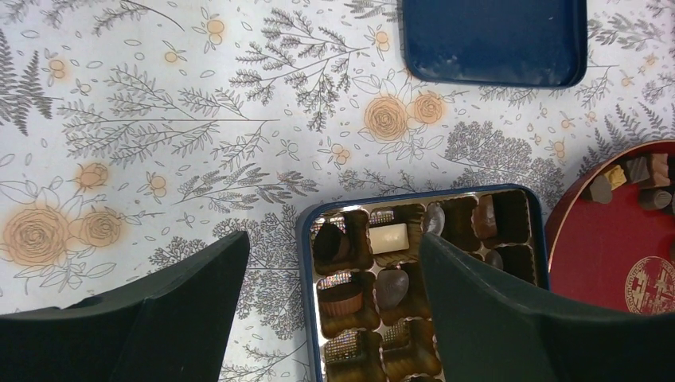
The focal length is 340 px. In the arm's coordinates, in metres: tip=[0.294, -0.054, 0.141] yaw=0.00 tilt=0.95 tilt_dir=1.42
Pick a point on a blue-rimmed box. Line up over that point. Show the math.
Blue-rimmed box: at (371, 349)
Where the gripper would land: (311, 230)
Error right in the picture ≈ 0.052 m
Error up in the picture ≈ -0.094 m
Picture right, in the arm's axes = (cos(yaw), sin(yaw)) = (cos(0.00), sin(0.00)) = (1.000, 0.000)
Picture up, in the arm's axes = (-sin(yaw), cos(yaw)) = (0.000, 1.000)
Move = error right * picture right + error up * picture up = 0.052 * (1.000, 0.000) + (-0.094) * (0.000, 1.000) = (0.052, -0.094) m
New position = tip + move = (0.294, -0.054) + (0.052, -0.094) = (0.346, -0.148) m
Distance to move = sqrt(0.052^2 + (-0.094)^2) = 0.107 m
Lined up to begin with (within 0.02 m)? 0.107 >= 0.02, so no
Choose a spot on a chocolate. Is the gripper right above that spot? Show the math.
Chocolate: at (392, 282)
Where the gripper would land: (311, 230)
Error right in the picture ≈ 0.068 m
Error up in the picture ≈ -0.043 m
Picture right, in the arm's axes = (cos(yaw), sin(yaw)) = (cos(0.00), sin(0.00)) = (1.000, 0.000)
Picture up, in the arm's axes = (-sin(yaw), cos(yaw)) = (0.000, 1.000)
Move = error right * picture right + error up * picture up = 0.068 * (1.000, 0.000) + (-0.043) * (0.000, 1.000) = (0.068, -0.043) m
New position = tip + move = (0.294, -0.054) + (0.068, -0.043) = (0.362, -0.097) m
Distance to move = sqrt(0.068^2 + (-0.043)^2) = 0.080 m
Lined up (within 0.02 m)? 0.080 >= 0.02, so no
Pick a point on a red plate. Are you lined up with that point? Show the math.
Red plate: at (610, 239)
Where the gripper would land: (311, 230)
Error right in the picture ≈ 0.305 m
Error up in the picture ≈ -0.013 m
Picture right, in the arm's axes = (cos(yaw), sin(yaw)) = (cos(0.00), sin(0.00)) = (1.000, 0.000)
Picture up, in the arm's axes = (-sin(yaw), cos(yaw)) = (0.000, 1.000)
Move = error right * picture right + error up * picture up = 0.305 * (1.000, 0.000) + (-0.013) * (0.000, 1.000) = (0.305, -0.013) m
New position = tip + move = (0.294, -0.054) + (0.305, -0.013) = (0.599, -0.067) m
Distance to move = sqrt(0.305^2 + (-0.013)^2) = 0.305 m
Lined up (within 0.02 m)? 0.305 >= 0.02, so no
